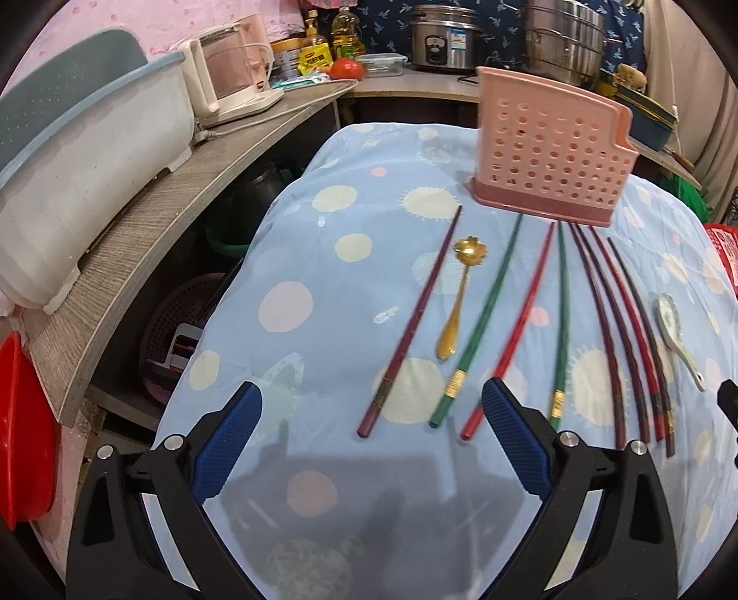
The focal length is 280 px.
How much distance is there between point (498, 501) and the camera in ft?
0.400

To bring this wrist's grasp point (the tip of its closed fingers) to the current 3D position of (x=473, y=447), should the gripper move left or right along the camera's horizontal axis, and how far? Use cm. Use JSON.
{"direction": "right", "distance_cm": 6.3}

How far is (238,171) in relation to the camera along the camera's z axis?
29.7 cm

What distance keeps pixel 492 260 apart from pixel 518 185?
3.88 inches

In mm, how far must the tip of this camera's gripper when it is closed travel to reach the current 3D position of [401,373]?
57

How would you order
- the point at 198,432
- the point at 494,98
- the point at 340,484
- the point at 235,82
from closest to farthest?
the point at 198,432 < the point at 340,484 < the point at 494,98 < the point at 235,82

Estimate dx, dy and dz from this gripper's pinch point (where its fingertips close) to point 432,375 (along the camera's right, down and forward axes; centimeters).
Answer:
(4.1, 1.5, 4.8)

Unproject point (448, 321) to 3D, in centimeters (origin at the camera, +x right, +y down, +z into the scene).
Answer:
(5.7, 1.6, 20.1)

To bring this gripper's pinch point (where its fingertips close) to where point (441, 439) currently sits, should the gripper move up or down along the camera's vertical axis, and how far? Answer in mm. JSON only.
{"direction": "down", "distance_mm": 49}

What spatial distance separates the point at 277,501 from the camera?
13.1 cm

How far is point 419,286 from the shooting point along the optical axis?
0.223 meters

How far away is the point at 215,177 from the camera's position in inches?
10.56

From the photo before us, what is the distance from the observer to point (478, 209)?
277 millimetres

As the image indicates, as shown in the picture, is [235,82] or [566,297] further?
[235,82]

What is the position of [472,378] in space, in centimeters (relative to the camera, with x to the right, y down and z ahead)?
(6.8, 5.2, 17.3)

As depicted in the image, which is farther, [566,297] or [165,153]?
[165,153]

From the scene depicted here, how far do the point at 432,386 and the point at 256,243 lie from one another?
23.6cm

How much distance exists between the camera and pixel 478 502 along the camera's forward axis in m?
0.124

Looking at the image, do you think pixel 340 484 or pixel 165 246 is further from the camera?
pixel 165 246

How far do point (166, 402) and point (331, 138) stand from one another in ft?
1.759

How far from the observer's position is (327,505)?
130mm

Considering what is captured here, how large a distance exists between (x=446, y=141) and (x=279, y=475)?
17.33 inches

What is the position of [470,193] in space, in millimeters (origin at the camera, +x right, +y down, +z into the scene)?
(116, -122, 295)

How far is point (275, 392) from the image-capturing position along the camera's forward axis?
0.178 m

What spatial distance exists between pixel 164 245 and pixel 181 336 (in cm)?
33.7

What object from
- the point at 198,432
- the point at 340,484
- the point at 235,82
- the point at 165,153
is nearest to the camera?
the point at 198,432

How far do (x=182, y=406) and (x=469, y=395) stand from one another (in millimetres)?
211
